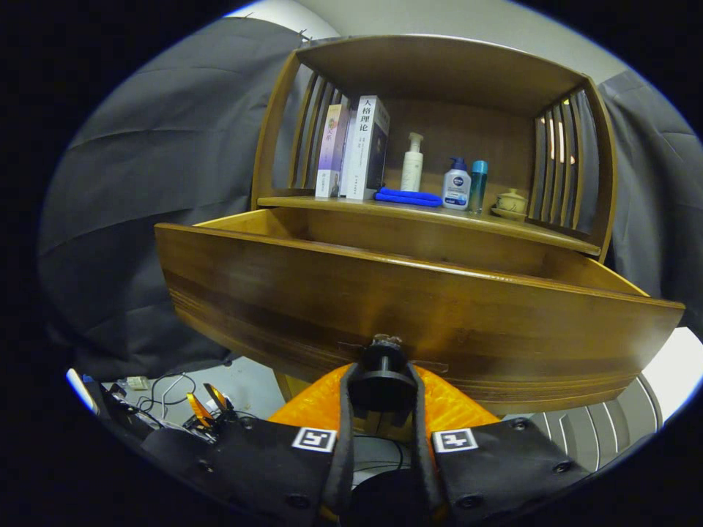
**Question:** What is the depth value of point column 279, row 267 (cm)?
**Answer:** 14.6

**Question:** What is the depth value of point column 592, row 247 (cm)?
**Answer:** 20.5

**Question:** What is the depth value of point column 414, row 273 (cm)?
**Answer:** 12.0

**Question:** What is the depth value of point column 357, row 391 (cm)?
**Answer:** 10.4

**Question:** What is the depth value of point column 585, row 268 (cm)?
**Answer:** 20.0

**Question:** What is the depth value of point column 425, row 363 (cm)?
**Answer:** 13.7

